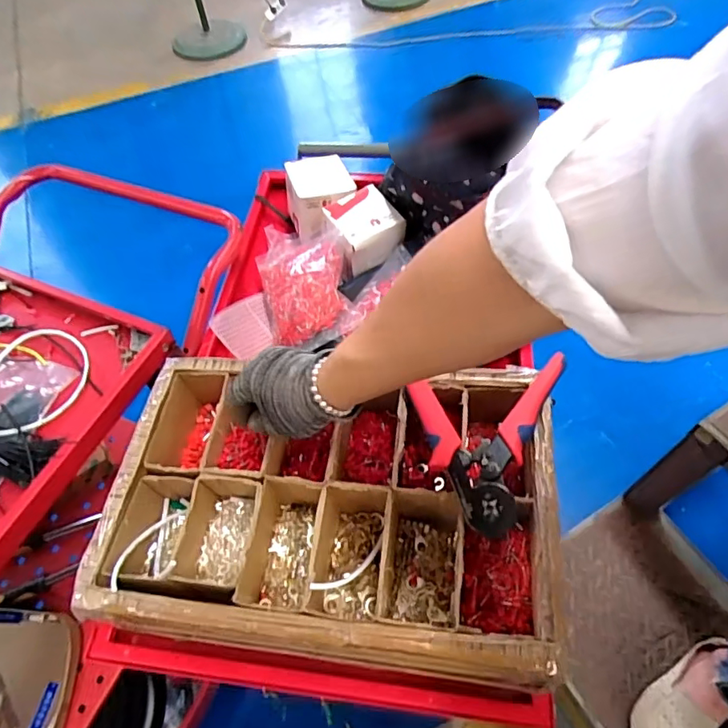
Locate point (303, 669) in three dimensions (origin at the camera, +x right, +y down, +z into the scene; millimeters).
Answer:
(-54, 273, 477)

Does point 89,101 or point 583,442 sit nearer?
point 583,442

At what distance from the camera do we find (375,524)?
20.11 inches

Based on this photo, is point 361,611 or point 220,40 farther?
point 220,40

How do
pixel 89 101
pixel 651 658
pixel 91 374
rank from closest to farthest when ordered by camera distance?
pixel 91 374, pixel 651 658, pixel 89 101

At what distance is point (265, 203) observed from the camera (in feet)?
2.666

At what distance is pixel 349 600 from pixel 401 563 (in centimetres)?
5.7

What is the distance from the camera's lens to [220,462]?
0.520 metres

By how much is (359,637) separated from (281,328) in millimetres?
388

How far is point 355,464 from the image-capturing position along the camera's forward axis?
21.04 inches

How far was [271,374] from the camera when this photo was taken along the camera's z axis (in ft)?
1.429

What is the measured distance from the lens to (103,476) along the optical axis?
872 millimetres

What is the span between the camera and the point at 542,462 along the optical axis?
0.451 metres

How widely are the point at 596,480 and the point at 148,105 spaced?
2.304 meters

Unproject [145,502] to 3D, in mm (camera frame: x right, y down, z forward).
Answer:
(-216, 137, 526)

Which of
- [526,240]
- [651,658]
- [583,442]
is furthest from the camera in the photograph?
[583,442]

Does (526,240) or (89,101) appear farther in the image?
(89,101)

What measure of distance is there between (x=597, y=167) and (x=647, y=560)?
86.0 centimetres

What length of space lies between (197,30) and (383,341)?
2.646 metres

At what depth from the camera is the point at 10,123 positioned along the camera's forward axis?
2.191 m

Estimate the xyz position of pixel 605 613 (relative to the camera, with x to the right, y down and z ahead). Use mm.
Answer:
(381, 394, 839)

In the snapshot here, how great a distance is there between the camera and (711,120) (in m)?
0.168

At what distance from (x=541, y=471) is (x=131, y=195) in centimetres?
65.8
